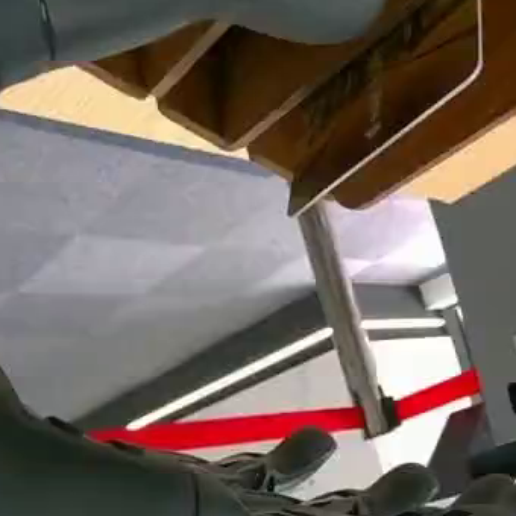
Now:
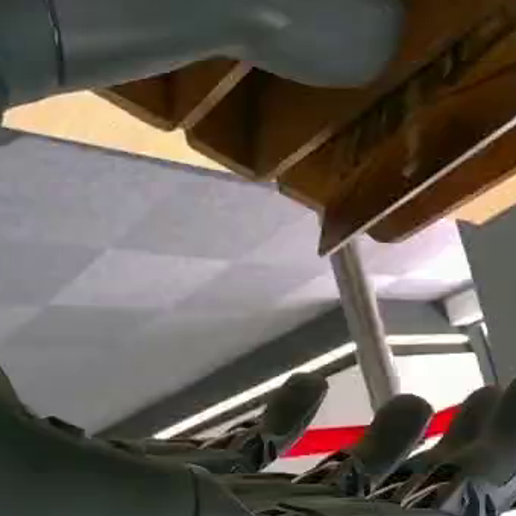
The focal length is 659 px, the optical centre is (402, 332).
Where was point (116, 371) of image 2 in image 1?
[89, 359]
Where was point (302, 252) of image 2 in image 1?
[275, 238]
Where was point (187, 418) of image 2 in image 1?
[163, 405]
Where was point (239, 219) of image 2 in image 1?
[212, 204]
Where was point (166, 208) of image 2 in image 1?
[137, 193]
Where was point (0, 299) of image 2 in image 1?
out of view
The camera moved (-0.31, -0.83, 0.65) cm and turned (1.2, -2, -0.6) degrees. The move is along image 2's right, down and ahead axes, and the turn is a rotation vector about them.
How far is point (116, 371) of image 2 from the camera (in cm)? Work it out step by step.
In image 1: (89, 359)
Lens distortion: small
Corrected for the turn = (89, 359) rotated by (-1.2, 2, 0.6) degrees = (116, 369)
Shift in y = 369 - 371 = -2 px, too small to triangulate
Depth ≈ 334.4 cm
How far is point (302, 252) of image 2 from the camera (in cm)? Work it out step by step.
In image 1: (275, 238)
Lens distortion: small
Corrected for the turn = (275, 238) rotated by (-1.2, 2, 0.6) degrees = (300, 251)
Shift in x = 300 - 302 = -2 px, too small to triangulate
Depth ≈ 258.4 cm
